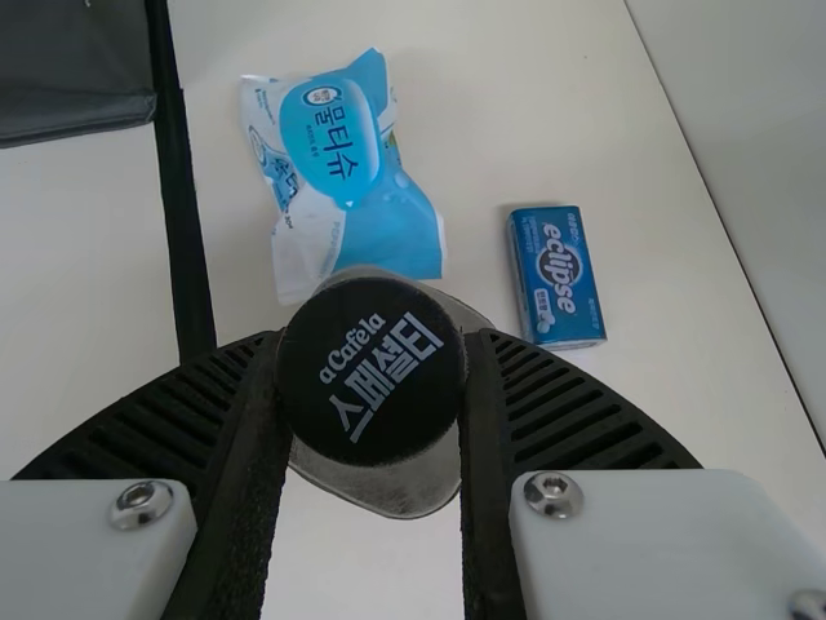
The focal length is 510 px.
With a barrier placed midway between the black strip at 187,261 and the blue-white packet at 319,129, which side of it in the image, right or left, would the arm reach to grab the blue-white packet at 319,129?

Right

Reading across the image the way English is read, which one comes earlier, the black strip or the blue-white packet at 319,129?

The black strip

